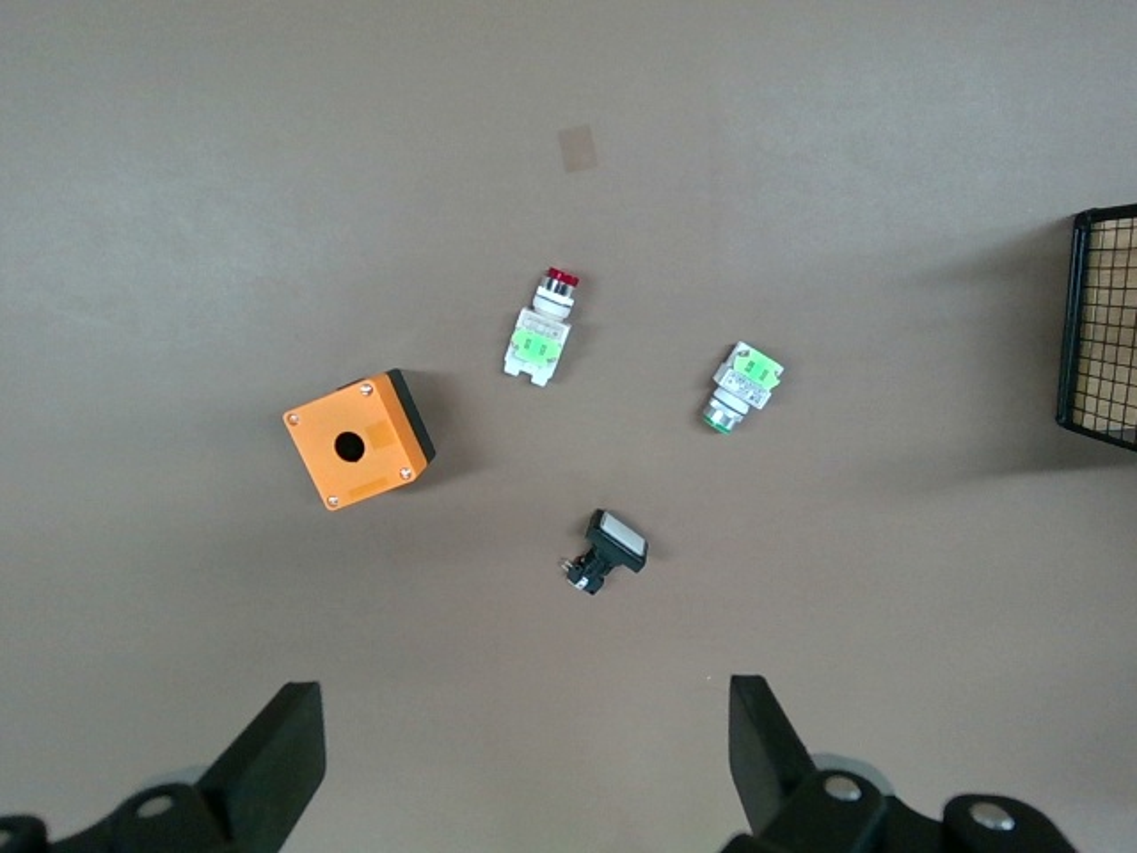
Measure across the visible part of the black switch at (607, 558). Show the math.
True size ≈ 6.5 cm
Opposite edges: (587, 592), (627, 525)
Size in pixels = √((627 − 587)² + (592 − 525)²) = 78 px
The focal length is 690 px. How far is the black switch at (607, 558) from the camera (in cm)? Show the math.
Distance = focal length × true size / size in pixels = 690 × 6.5 / 78 = 57.5 cm
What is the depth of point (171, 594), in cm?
57.9
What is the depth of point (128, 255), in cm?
51.4
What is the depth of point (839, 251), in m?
0.497
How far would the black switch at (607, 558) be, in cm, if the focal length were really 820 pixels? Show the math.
Distance = focal length × true size / size in pixels = 820 × 6.5 / 78 = 68.3 cm
